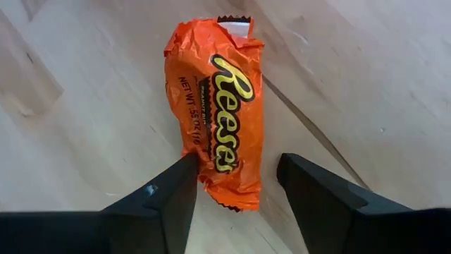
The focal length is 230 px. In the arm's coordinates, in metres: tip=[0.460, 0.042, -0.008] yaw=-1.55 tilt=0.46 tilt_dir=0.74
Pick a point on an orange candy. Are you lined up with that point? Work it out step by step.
Orange candy: pixel (220, 110)
Going straight down, the gripper lands at: (246, 164)
Offset right in the picture ≈ -0.004 m
Offset up in the picture ≈ 0.025 m
Picture right, in the arm's axes = (cos(yaw), sin(yaw)) = (cos(-1.55), sin(-1.55)) = (0.021, -1.000)
Picture up, in the arm's axes = (-sin(yaw), cos(yaw)) = (1.000, 0.021)
Move = offset right × picture right + offset up × picture up = -0.004 × (0.021, -1.000) + 0.025 × (1.000, 0.021) = (0.025, 0.005) m
Target = tip + move = (0.460, 0.042) + (0.025, 0.005) = (0.485, 0.047) m
Distance to move = √(0.025² + 0.005²) = 0.025 m
Lined up (within 0.02 m)? 0.025 ≥ 0.02, so no
